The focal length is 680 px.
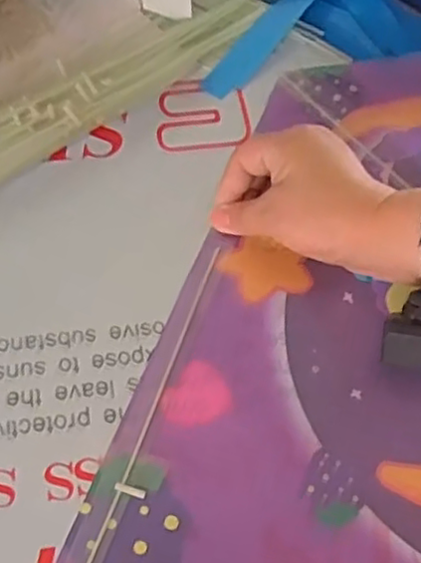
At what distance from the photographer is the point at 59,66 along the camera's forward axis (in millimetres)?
531

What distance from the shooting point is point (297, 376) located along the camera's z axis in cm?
40.9

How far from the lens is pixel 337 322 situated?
42.9 cm

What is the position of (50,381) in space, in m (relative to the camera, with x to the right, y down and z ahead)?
(-0.096, 0.061, 0.408)

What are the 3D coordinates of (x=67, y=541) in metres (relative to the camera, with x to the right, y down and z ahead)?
(-0.078, 0.141, 0.353)

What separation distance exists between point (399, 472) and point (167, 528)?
0.135 metres

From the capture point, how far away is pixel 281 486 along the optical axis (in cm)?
36.6

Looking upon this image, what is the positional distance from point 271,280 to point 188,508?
0.526 feet

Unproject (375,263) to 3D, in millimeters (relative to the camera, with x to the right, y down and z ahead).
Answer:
(97, -9, 401)

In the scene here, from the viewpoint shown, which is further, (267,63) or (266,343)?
(267,63)

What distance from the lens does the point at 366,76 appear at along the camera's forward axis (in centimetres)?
53.8

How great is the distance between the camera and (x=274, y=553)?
0.348 metres

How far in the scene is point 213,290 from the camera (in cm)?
44.7

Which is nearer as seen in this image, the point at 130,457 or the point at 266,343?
the point at 130,457

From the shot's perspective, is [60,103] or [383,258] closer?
[383,258]

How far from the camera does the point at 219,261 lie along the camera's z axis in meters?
0.458

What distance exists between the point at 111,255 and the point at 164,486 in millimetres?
166

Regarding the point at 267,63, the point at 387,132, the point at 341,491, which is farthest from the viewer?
the point at 267,63

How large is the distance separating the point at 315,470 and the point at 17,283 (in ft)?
0.737

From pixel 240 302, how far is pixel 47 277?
126mm

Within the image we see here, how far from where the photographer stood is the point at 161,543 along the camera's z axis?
0.352m

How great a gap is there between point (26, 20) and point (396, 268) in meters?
0.355

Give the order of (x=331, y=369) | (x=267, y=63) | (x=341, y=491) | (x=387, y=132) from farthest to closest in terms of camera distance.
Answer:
(x=267, y=63) → (x=387, y=132) → (x=331, y=369) → (x=341, y=491)
